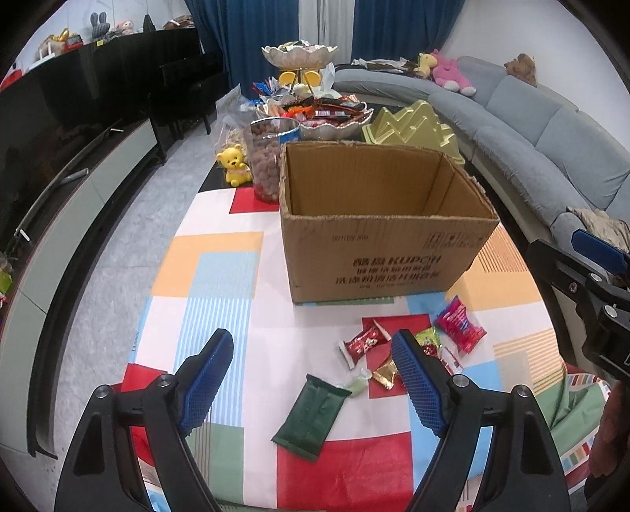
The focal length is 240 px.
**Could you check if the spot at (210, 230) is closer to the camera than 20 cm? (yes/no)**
No

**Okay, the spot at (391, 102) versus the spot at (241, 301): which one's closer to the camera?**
The spot at (241, 301) is closer.

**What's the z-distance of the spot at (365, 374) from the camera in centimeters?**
The camera is 24.0 cm from the spot at (365, 374).

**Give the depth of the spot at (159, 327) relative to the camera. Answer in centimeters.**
It's roughly 28.8 cm from the lens.

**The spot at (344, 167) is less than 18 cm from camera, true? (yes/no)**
No

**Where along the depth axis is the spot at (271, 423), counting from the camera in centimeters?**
About 22.4 cm.

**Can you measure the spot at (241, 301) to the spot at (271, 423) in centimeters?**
It comes to 16.5 cm.

